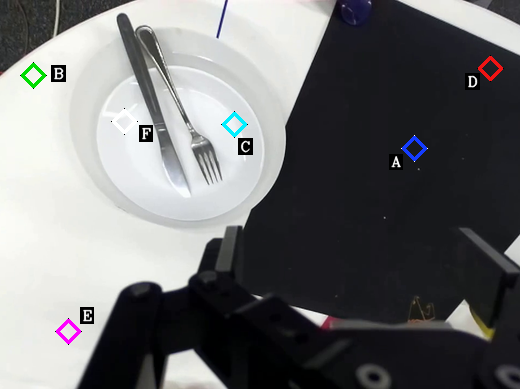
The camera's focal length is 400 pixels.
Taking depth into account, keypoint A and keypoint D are 11.3 cm apart.
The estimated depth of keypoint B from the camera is 43.7 cm.
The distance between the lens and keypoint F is 44.6 cm.
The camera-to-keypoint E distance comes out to 63.8 cm.
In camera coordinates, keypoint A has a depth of 47.0 cm.
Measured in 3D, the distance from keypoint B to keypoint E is 40.4 cm.
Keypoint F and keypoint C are 12.2 cm apart.
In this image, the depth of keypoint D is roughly 42.2 cm.
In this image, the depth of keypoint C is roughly 44.5 cm.
